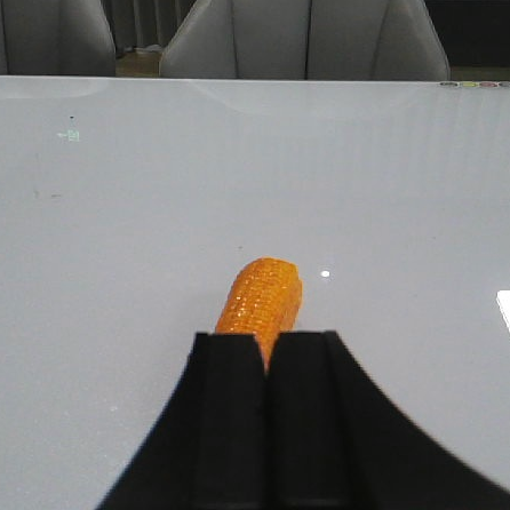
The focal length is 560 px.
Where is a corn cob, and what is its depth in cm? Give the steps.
Position in the image: (265, 295)
Edges: (232, 285), (293, 324)
Size in pixels = sqrt((293 - 232)^2 + (324 - 285)^2) = 72 px
True size ≈ 4.3 cm
Distance = focal length * true size / size in pixels = 560 * 4.3 / 72 = 33.4 cm
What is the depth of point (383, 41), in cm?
93.6
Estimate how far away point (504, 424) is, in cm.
30.8
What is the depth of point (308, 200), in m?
0.52
